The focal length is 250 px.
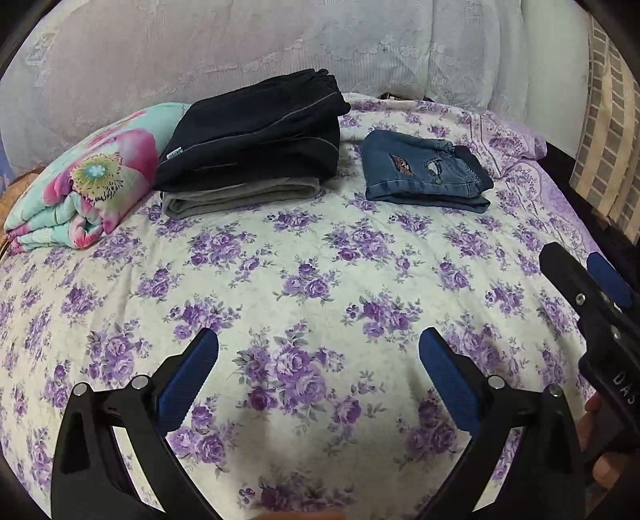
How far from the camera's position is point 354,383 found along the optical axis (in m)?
0.16

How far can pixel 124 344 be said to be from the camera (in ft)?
0.55

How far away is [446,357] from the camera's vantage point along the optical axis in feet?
0.28

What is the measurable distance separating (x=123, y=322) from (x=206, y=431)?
5.52 inches

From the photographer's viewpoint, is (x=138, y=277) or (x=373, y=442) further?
(x=138, y=277)

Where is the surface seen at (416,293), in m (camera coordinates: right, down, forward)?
(0.096, 0.029, 0.226)

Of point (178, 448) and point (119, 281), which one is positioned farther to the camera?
point (119, 281)

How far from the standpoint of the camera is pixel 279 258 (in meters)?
0.26

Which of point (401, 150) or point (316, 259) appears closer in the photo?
point (316, 259)

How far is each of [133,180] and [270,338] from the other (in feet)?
1.09

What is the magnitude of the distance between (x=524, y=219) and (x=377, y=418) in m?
0.47

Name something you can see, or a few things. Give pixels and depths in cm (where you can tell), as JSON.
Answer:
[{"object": "grey garment", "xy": [240, 196], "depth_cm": 31.8}, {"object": "flowered bedspread", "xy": [320, 260], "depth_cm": 25.2}, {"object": "folded flowery blanket", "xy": [84, 180]}]

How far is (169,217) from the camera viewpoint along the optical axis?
0.30m

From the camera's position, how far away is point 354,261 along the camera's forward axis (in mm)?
252

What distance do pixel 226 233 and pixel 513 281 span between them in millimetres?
366

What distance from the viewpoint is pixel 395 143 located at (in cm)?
38.6

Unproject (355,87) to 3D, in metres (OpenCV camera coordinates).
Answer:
(0.089, -0.415, 0.469)

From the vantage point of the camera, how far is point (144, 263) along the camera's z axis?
240 mm
